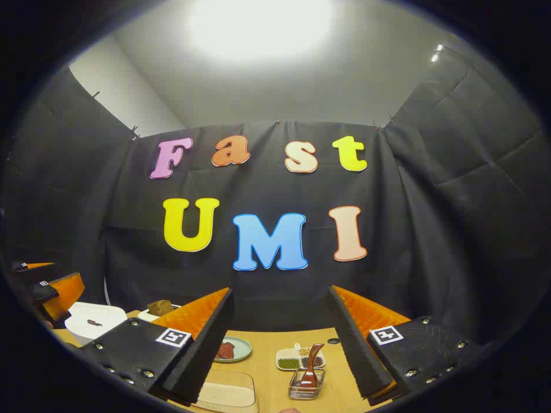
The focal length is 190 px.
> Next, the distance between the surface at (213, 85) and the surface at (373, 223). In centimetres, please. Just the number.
258.2
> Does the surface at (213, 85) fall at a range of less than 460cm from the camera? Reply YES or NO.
YES
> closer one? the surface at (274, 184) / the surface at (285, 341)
surface at (285, 341)
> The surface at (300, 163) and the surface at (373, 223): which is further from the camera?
surface at (300, 163)
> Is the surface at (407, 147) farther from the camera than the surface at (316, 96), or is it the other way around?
surface at (316, 96)
